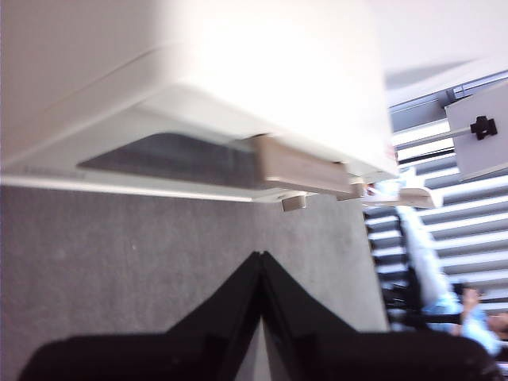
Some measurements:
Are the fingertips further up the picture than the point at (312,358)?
yes
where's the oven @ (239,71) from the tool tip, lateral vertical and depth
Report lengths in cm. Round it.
1 to the left, then 6 up, then 6 forward
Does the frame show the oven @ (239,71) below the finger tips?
no
